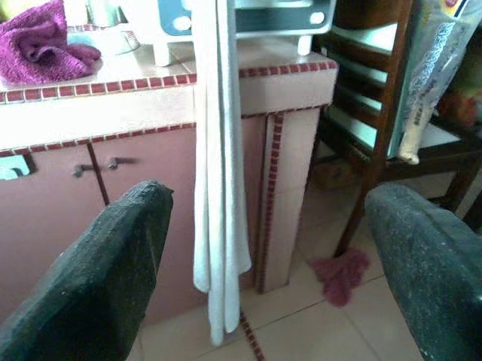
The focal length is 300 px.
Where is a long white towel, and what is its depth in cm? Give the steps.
Location: (218, 150)
Endpoints: (196, 173), (243, 172)
Span in pixels = √((243 − 196)² + (173 − 172)²) = 47 px
Real span ≈ 8.2 cm
Depth = focal length × real span / span in pixels = 300 × 8.2 / 47 = 52.3 cm
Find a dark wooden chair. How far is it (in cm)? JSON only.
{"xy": [384, 128], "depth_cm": 74.8}
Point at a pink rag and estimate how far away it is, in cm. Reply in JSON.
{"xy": [340, 275], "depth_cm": 101.9}
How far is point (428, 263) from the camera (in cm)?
6.7
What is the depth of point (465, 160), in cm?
89.0
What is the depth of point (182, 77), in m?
0.453
